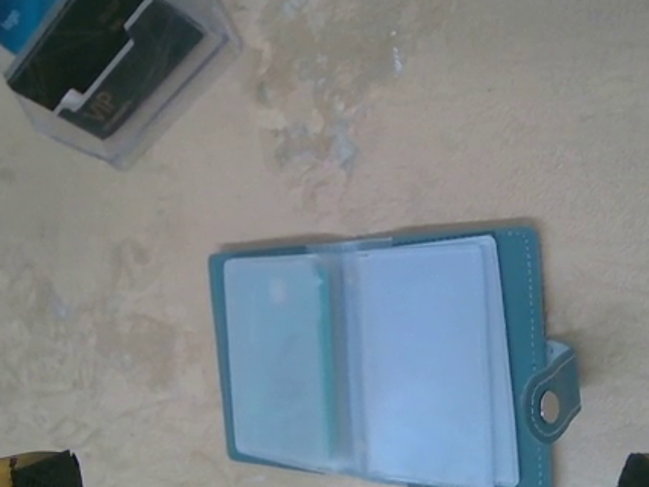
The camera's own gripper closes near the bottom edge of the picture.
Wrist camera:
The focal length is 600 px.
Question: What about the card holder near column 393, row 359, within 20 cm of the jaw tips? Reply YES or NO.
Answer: YES

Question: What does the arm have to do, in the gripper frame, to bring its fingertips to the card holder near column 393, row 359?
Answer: 1.9 cm to the right, 7.2 cm down, 13.4 cm forward

